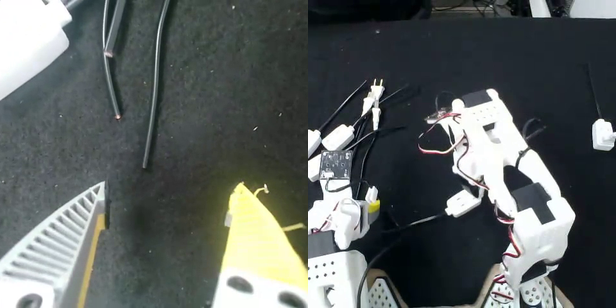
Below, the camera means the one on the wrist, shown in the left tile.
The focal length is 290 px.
Estimate the camera's range to the white socket near (4, 38).
123 mm
Distance to the spot at (183, 200) exceeds distance to the spot at (74, 267) by how much?
61 mm
So how far away from us is the spot at (113, 13) in this picture?
149 mm
What's the depth of the spot at (111, 130) in this frame?
146 mm
distance camera the spot at (6, 147)
147 mm
Find the distance between the spot at (251, 110) and the camera.
145 mm
What is the depth value of the spot at (146, 179)?
144 mm
